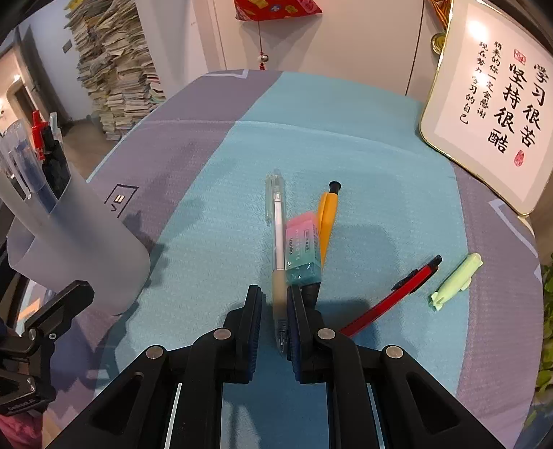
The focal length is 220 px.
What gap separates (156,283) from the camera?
14.1 centimetres

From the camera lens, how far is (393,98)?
0.878 feet

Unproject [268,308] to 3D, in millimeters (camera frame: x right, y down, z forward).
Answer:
(-5, 51, 131)

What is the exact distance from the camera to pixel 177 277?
5.63 inches

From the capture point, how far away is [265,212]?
0.550 feet

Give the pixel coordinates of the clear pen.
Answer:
(277, 240)

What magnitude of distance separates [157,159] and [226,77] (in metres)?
0.226

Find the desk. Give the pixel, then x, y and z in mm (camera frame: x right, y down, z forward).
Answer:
(350, 132), at (79, -100, 217)

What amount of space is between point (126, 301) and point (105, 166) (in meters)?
0.207

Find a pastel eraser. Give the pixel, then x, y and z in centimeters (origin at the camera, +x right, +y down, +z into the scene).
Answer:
(302, 247), at (1.5, 1.4, 13.3)

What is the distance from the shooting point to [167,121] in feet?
0.853

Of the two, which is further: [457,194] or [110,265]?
[457,194]

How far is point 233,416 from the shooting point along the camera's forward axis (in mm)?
93

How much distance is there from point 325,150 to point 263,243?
0.111m

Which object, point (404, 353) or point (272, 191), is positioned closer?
point (404, 353)

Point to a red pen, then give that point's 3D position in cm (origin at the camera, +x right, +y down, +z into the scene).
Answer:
[397, 294], at (7.5, 4.3, 11.9)

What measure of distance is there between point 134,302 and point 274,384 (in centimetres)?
11.3

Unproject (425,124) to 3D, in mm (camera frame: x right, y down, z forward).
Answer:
(171, -118, 196)

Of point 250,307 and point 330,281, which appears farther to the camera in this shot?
point 330,281

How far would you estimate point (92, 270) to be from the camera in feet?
0.304

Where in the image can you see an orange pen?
(328, 218)

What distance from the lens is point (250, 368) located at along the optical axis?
0.067 m
